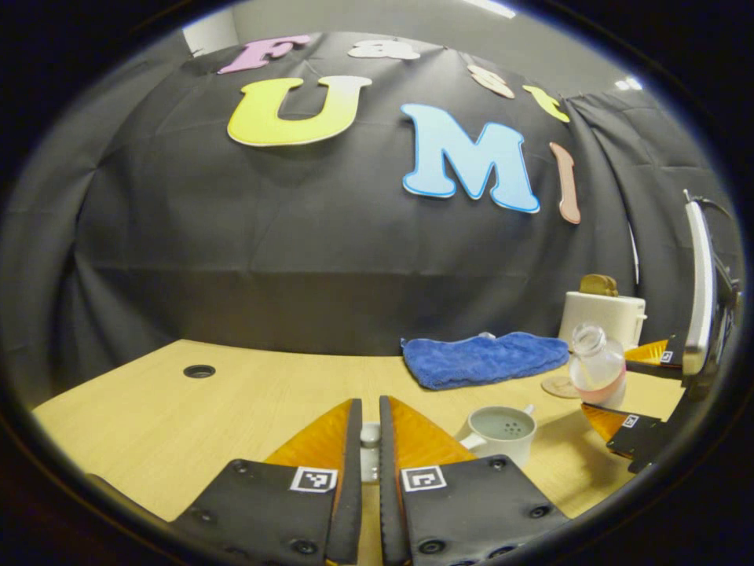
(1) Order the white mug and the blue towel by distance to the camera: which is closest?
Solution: It looks like the white mug is nearer.
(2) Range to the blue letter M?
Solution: 49.4 cm, roughly.
